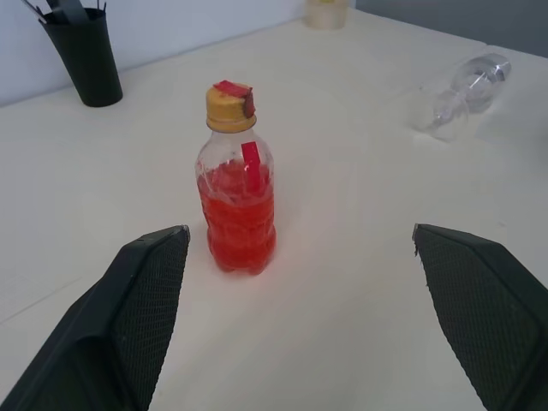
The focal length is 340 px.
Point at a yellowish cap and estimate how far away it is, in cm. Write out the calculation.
Pixel: (227, 117)
Edges: (231, 95), (231, 132)
Apparent span = 132 − 95 = 37 px
Actual span ≈ 2.2 cm
Depth = focal length × actual span / apparent span = 340 × 2.2 / 37 = 20.2 cm
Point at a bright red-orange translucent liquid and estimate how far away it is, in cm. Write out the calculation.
Pixel: (238, 214)
Edges: (208, 223), (273, 211)
Apparent span = √((273 − 208)² + (223 − 211)²) = 66 px
Actual span ≈ 5.0 cm
Depth = focal length × actual span / apparent span = 340 × 5.0 / 66 = 25.8 cm
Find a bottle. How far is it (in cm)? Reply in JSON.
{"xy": [235, 163], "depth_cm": 21.9}
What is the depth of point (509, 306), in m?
0.063
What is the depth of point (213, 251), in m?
0.278
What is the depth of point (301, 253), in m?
0.312
